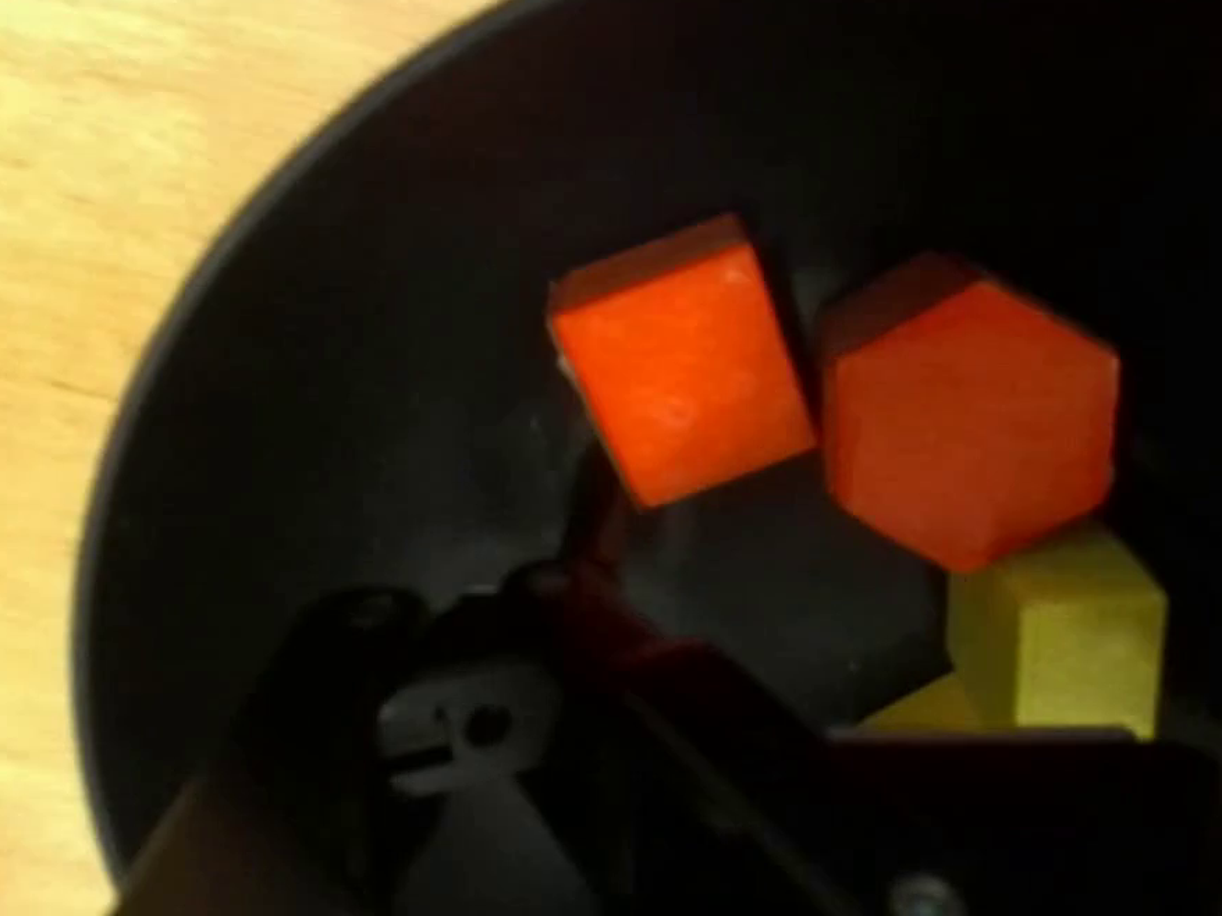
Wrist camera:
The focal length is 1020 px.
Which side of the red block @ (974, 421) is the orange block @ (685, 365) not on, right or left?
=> right
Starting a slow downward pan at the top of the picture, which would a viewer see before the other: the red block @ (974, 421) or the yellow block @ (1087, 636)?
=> the red block
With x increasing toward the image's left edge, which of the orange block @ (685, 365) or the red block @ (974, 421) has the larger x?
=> the orange block
